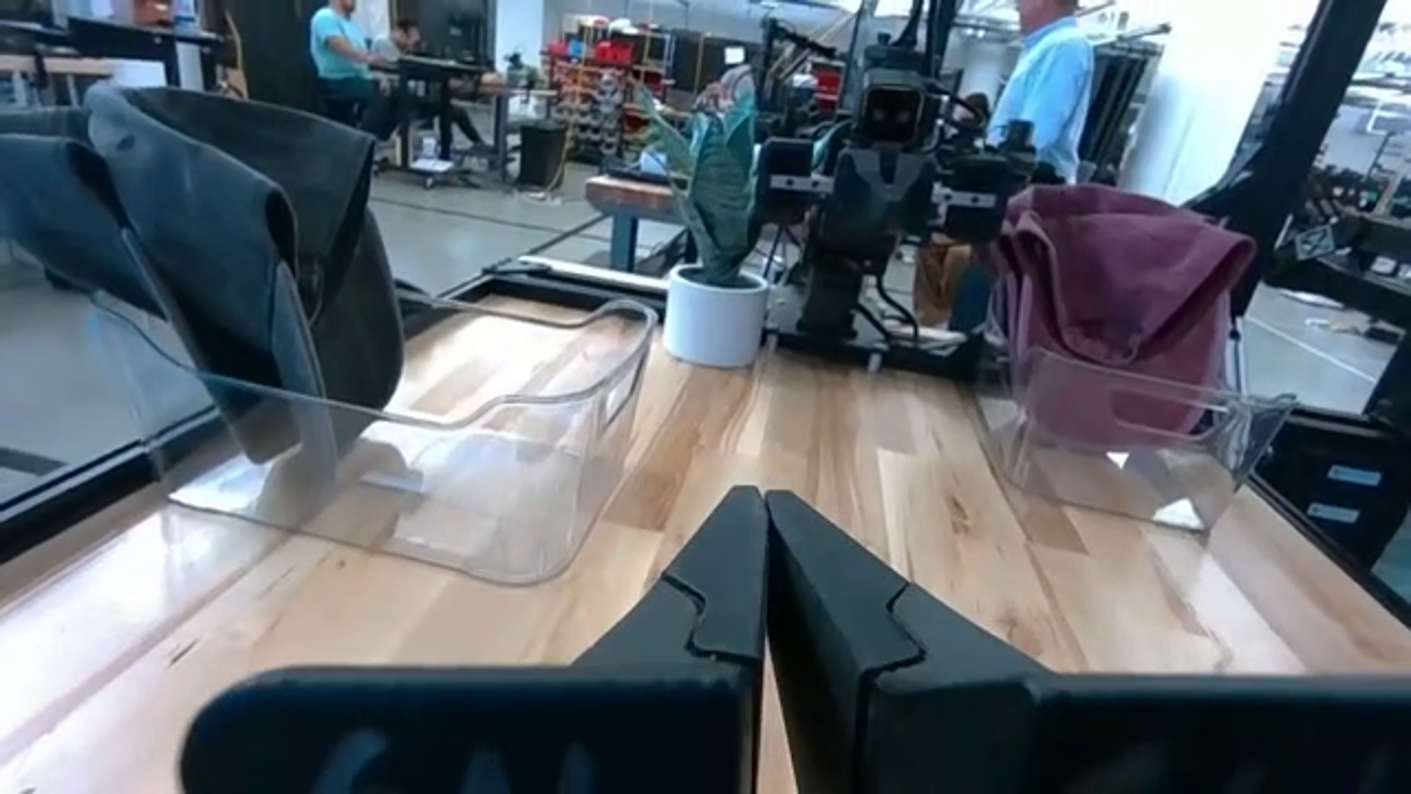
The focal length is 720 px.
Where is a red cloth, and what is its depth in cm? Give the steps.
Location: (1118, 265)
Edges: (1003, 288), (1221, 351)
Size in the image = sqrt((1221 - 1003)**2 + (351 - 288)**2) = 227 px
Physical size ~ 17.9 cm
Depth = focal length * physical size / size in the image = 720 * 17.9 / 227 = 56.8 cm
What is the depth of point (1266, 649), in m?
0.358
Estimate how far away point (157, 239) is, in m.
0.342
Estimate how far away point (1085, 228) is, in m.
0.642
